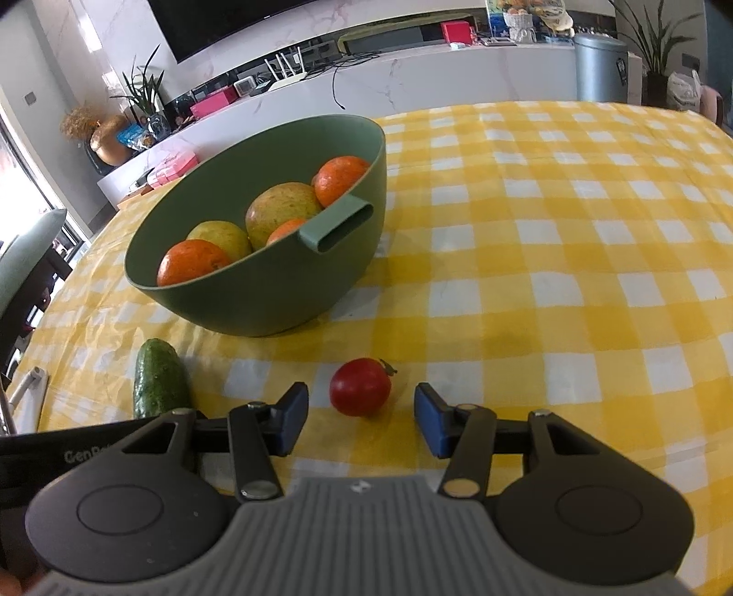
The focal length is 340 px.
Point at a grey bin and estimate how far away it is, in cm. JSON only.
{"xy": [600, 69], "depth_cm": 85.5}
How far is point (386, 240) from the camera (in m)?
0.25
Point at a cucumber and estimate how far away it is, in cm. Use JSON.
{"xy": [158, 378], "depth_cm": 18.0}
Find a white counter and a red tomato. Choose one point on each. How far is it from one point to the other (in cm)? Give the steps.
White counter: at (412, 78), depth ≈ 127.4 cm
Red tomato: at (360, 387), depth ≈ 15.7 cm
Gap across the image ≈ 109.1 cm
Depth gap = 127.4 − 15.7 = 111.7 cm
Total distance = √(gap across the image² + depth gap²) = √(109.1² + 111.7²) = 156.1 cm
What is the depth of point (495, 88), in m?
1.23
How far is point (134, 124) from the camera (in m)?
1.66
